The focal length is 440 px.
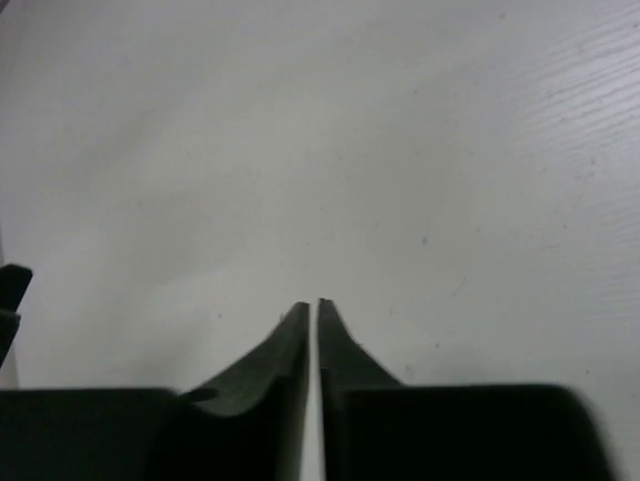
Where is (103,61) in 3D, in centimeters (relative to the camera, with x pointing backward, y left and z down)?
(-48.1, 23.4, -19.3)

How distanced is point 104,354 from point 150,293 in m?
0.116

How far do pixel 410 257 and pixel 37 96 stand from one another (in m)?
0.562

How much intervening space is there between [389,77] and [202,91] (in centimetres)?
18.2

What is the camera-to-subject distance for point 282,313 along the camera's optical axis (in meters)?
0.334

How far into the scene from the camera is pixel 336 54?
0.304 meters

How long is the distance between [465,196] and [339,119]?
0.103 metres

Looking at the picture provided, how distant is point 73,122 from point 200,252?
272 mm

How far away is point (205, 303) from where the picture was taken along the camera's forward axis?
1.264 feet

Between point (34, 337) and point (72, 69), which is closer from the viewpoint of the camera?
point (72, 69)

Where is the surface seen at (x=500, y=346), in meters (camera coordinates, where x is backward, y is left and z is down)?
(-0.240, -0.101, 0.059)

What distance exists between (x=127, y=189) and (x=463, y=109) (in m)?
0.348

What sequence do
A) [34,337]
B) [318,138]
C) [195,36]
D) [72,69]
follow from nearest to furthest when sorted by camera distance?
[318,138] < [195,36] < [72,69] < [34,337]

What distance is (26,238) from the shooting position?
23.80 inches

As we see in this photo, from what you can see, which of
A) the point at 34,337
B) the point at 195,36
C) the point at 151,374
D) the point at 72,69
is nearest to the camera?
the point at 195,36

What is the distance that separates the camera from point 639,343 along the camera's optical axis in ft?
0.664

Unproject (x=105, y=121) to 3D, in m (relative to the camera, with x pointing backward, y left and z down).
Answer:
(-0.479, 0.231, -0.128)

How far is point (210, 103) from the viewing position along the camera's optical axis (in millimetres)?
379

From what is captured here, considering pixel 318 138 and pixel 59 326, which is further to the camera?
pixel 59 326

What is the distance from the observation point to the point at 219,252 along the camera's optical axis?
37.5cm

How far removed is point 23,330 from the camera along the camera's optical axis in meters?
0.614

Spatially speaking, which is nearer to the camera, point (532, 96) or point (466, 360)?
point (532, 96)

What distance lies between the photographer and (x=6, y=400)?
0.034 m
